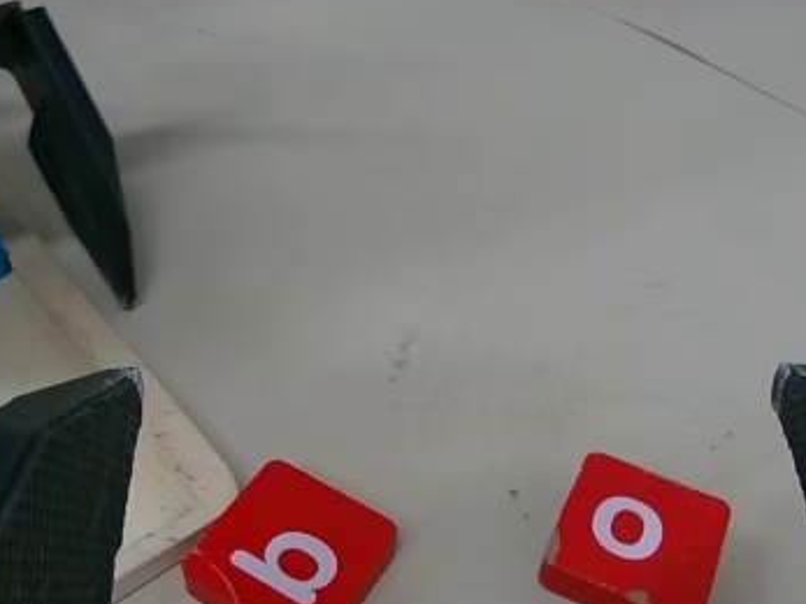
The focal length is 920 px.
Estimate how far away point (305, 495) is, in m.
0.178
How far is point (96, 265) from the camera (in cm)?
22.8
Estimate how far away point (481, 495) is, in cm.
18.9
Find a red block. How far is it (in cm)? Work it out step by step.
Pixel: (293, 558)
Edge pixels: (223, 515), (361, 602)
Span in pixels = √((361 − 223)² + (602 − 515)²) = 163 px
Physical span ≈ 3.1 cm
Distance from the camera = focal length × physical span / span in pixels = 920 × 3.1 / 163 = 17.5 cm
